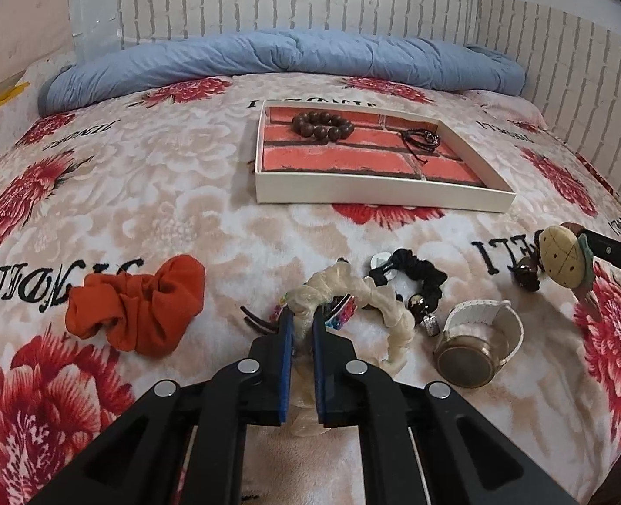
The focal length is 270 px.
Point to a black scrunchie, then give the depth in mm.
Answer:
(419, 272), 199 mm

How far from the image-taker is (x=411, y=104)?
0.529 meters

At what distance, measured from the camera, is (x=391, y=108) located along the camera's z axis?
1.750ft

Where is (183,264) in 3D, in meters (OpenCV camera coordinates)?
(-0.087, 0.008, 0.170)

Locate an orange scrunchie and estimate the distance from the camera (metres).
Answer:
(141, 303), 0.134 metres

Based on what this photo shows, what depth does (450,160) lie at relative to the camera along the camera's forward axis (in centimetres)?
37.4

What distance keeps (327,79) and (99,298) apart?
0.799 meters

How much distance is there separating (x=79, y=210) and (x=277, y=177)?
245 mm

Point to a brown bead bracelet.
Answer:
(322,124)

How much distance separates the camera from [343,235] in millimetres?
237

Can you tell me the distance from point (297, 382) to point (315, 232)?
148 mm

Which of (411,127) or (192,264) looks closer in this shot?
(192,264)

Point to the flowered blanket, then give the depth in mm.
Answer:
[128, 181], 269 mm

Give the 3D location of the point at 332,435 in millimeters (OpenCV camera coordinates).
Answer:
(12, 98, 120)

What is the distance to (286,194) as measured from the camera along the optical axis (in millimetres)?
248

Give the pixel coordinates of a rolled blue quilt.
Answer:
(284, 63)

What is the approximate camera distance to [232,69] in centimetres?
66.9

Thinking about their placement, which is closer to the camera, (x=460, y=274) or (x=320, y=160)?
(x=460, y=274)

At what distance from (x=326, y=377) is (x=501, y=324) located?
0.572 ft

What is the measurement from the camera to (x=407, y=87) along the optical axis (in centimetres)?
74.2

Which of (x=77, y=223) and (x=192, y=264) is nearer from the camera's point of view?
(x=192, y=264)

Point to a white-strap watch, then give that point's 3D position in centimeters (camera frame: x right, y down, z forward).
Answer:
[476,342], at (10.0, 5.4, 13.4)

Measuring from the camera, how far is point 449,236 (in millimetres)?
250
